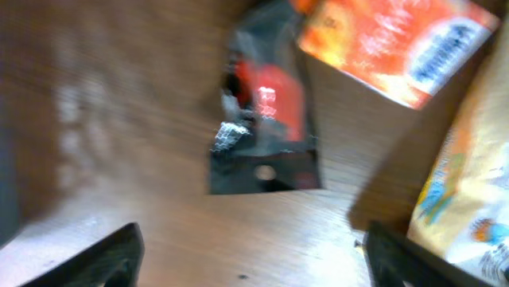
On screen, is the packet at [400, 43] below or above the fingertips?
Above
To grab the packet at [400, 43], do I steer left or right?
Right
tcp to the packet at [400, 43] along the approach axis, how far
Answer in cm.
6.5 centimeters
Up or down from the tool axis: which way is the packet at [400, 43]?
Up
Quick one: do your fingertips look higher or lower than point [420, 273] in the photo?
Higher
